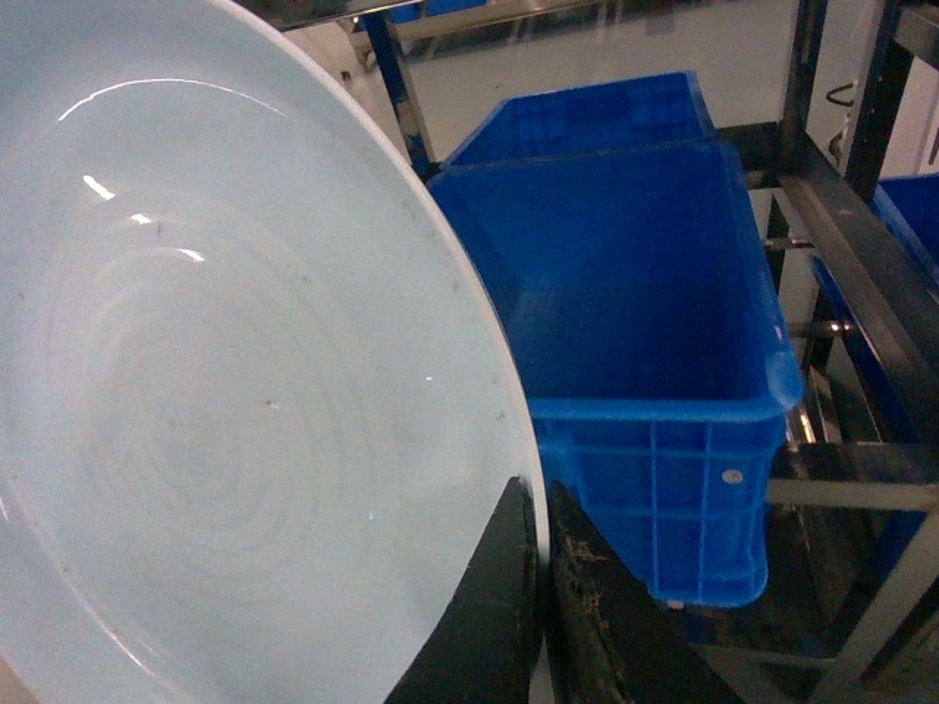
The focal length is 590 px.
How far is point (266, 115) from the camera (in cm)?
9.7
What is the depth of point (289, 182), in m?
0.10
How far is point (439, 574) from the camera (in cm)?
11.1
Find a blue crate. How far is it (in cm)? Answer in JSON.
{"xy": [656, 109], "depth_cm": 100.9}
